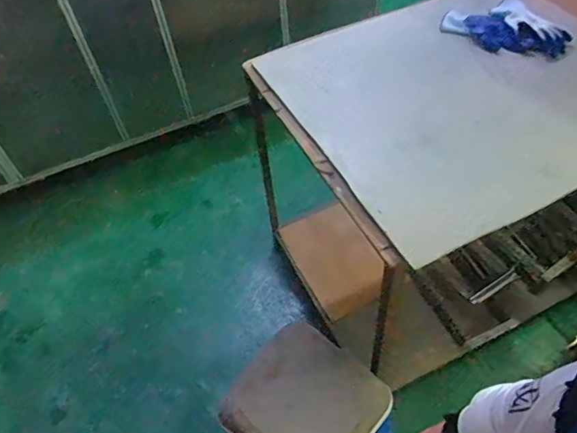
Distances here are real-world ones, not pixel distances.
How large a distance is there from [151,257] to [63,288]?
32.6cm

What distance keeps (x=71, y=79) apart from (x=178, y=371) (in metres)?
1.195

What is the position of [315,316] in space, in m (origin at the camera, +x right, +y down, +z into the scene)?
(0.094, 0.355, 1.711)

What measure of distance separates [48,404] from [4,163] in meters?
1.024

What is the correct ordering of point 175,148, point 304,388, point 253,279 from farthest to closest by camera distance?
point 175,148 > point 253,279 > point 304,388

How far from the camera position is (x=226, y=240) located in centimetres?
183.9

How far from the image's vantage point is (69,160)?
207.5 centimetres

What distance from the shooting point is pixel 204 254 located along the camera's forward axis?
5.996 ft

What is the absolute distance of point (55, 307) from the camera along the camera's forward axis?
1.682 metres

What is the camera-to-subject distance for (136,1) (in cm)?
189.0

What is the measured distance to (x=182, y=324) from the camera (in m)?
1.699

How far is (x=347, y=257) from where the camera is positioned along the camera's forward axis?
5.753 ft

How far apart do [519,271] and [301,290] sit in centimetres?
73.5

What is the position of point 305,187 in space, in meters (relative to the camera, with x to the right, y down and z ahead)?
(0.062, -0.105, 1.775)

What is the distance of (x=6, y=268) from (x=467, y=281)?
6.100 ft

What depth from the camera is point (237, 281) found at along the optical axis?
1.768 metres

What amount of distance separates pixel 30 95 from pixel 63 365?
3.391 feet

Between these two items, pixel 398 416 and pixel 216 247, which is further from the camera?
pixel 216 247

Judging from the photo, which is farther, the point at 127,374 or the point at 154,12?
the point at 154,12

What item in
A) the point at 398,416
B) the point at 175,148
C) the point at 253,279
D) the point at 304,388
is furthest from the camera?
the point at 175,148

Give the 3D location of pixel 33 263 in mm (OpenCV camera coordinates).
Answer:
(-1078, 199, 2011)

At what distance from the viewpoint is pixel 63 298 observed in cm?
170.3

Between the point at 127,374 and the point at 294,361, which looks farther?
the point at 127,374
